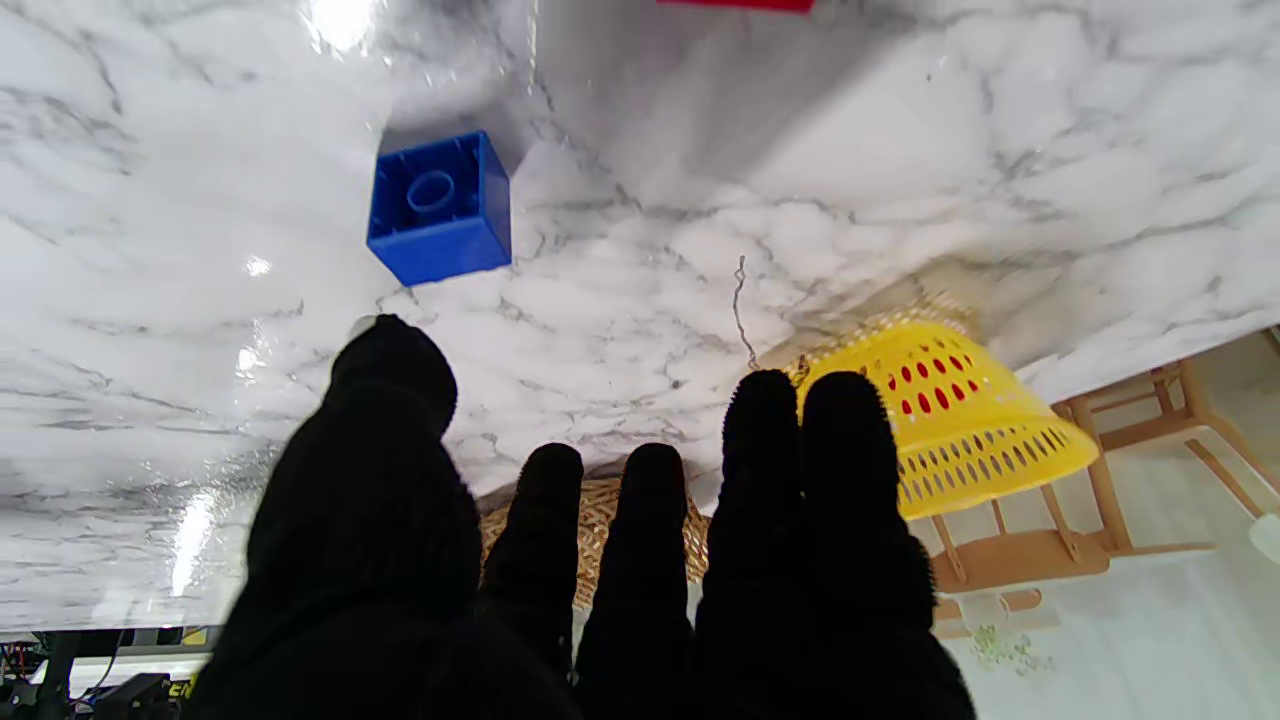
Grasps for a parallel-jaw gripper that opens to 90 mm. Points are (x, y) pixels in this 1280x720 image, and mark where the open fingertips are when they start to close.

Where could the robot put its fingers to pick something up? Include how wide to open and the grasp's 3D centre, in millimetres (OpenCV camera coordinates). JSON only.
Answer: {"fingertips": [[336, 226], [577, 203]], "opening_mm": 71, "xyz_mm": [-50, -49, 161]}

